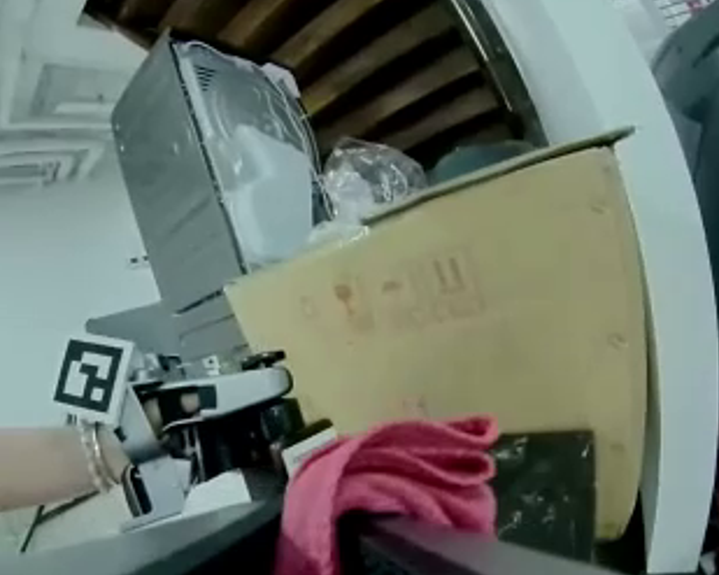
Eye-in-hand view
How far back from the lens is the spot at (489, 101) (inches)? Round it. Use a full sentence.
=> Seen from the camera, the spot at (489, 101) lies at a depth of 75 in.
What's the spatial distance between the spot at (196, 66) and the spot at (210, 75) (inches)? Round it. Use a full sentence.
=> distance from the spot at (196, 66) to the spot at (210, 75) is roughly 2 in
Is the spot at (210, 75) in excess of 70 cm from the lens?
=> Yes
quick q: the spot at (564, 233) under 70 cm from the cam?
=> Yes
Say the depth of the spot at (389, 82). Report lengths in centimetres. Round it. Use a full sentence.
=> The z-distance from the camera to the spot at (389, 82) is 189 cm.
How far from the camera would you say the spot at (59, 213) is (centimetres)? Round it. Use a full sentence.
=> From where the picture was taken, the spot at (59, 213) is about 198 cm away.
